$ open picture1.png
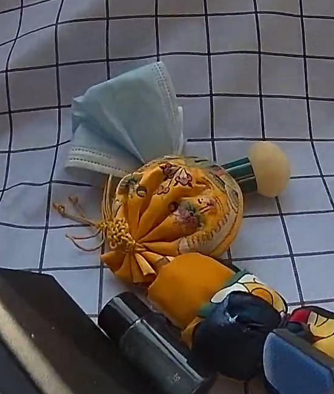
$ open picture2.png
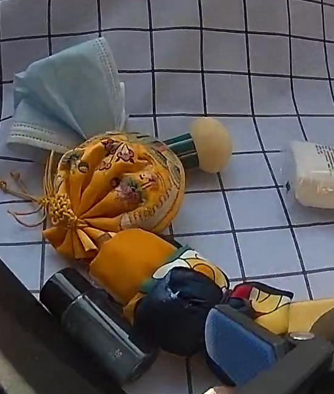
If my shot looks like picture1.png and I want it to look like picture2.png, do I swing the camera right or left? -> right
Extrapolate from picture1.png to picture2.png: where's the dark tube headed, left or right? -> left
